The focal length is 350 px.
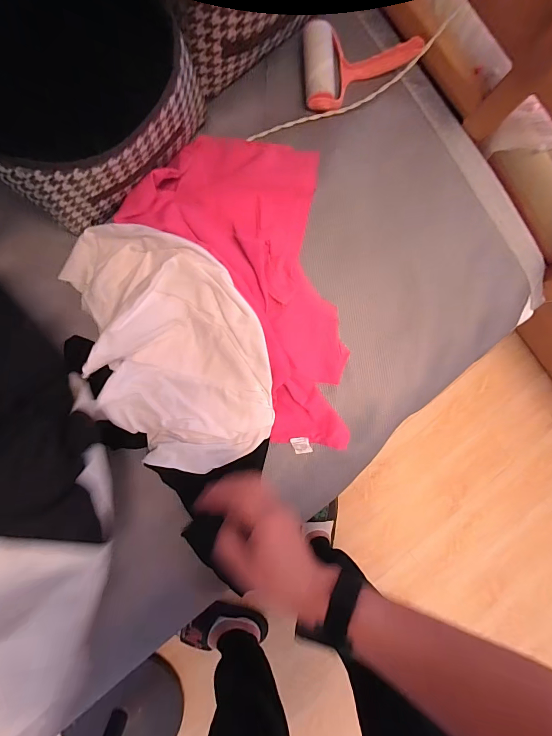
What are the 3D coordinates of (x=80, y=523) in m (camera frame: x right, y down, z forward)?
(-0.216, 0.172, 0.385)

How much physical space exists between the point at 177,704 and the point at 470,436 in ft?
3.616

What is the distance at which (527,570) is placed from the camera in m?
1.029

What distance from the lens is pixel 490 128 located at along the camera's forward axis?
0.542 meters

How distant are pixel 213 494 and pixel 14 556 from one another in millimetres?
189

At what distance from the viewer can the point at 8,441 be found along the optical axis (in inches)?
13.96

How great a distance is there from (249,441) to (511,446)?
2.816 feet

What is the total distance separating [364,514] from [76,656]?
78.5cm

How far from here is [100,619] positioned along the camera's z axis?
1.804ft

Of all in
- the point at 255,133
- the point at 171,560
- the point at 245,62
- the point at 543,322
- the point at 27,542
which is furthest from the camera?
the point at 543,322

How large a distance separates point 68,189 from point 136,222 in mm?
111

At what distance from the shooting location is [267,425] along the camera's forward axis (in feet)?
1.856

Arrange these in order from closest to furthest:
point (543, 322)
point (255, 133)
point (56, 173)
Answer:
point (56, 173), point (255, 133), point (543, 322)

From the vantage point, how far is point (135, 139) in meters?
0.392

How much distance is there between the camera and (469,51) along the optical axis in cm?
50.8

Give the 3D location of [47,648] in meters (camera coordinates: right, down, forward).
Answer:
(-0.198, 0.243, 0.301)

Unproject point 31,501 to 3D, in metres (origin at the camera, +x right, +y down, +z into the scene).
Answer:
(-0.248, 0.135, 0.353)

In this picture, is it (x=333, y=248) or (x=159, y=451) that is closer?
(x=159, y=451)

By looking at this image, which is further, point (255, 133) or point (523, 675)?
point (255, 133)

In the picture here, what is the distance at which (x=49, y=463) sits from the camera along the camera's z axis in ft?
1.221

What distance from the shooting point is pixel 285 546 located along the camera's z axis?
13.84 inches

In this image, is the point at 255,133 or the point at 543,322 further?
the point at 543,322

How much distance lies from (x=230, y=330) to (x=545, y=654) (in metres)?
1.335
